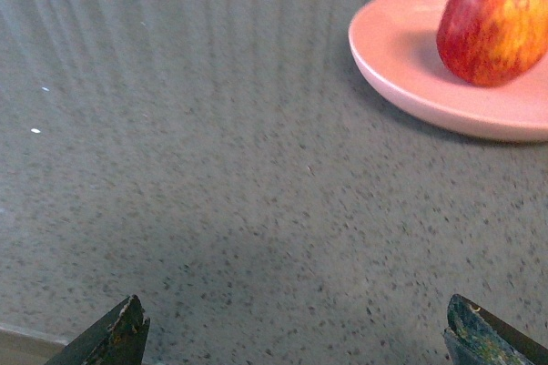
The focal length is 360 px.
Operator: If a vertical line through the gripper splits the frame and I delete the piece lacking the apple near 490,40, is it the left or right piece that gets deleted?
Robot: left
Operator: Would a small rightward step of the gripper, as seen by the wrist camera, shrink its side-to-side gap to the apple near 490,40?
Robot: yes
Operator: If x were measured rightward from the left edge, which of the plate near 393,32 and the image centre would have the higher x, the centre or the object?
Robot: the object
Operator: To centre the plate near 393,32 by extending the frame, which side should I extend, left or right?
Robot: right
